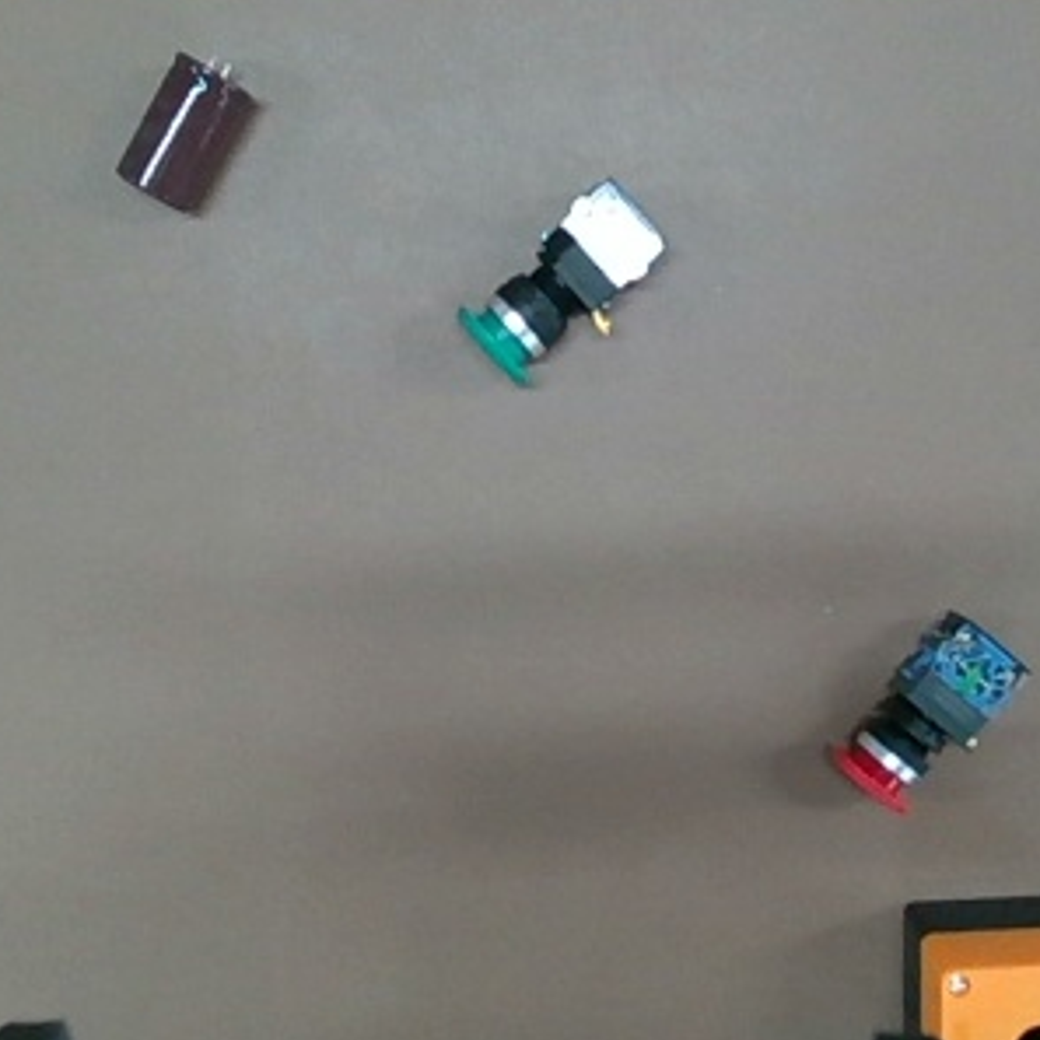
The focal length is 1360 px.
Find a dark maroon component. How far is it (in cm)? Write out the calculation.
Pixel: (194, 124)
Edge pixels: (155, 194), (224, 69)
Apparent size = sqrt((224 - 155)**2 + (194 - 69)**2) = 143 px
Physical size ~ 5.2 cm
Distance = focal length * physical size / apparent size = 1360 * 5.2 / 143 = 49.5 cm
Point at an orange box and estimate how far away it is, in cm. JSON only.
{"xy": [1027, 985], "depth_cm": 51.2}
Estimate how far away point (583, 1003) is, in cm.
58.2
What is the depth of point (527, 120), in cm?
51.8
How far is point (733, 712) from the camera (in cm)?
55.9
